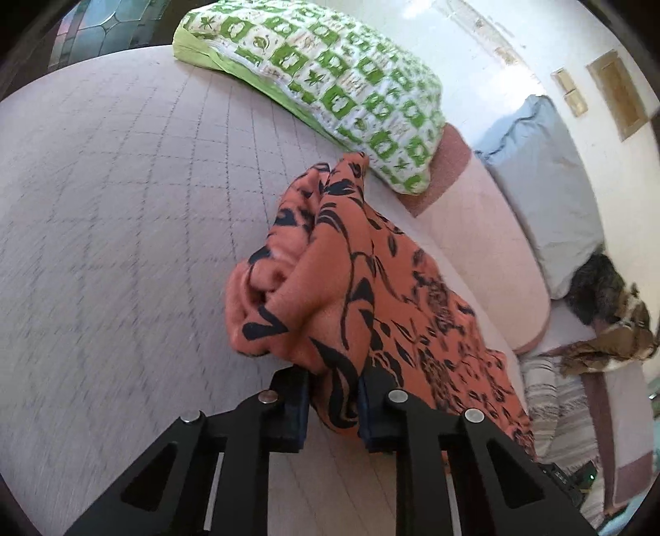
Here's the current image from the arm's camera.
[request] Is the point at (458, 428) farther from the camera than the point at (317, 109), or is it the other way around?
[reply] The point at (317, 109) is further away.
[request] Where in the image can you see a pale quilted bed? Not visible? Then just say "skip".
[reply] (124, 198)
